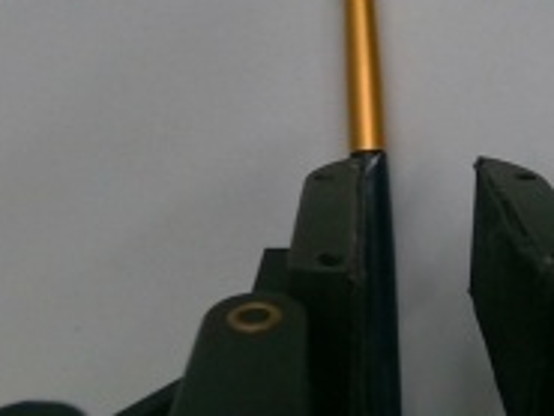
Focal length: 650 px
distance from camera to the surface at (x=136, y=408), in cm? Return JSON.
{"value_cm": 7.2}
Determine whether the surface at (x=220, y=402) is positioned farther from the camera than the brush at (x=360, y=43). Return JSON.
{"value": false}
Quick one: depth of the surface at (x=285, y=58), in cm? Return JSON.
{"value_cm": 13.5}
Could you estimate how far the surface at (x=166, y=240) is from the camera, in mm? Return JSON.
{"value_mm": 130}
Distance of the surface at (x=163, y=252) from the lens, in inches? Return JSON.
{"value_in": 5.1}
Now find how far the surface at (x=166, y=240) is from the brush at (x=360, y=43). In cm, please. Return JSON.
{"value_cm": 5.5}
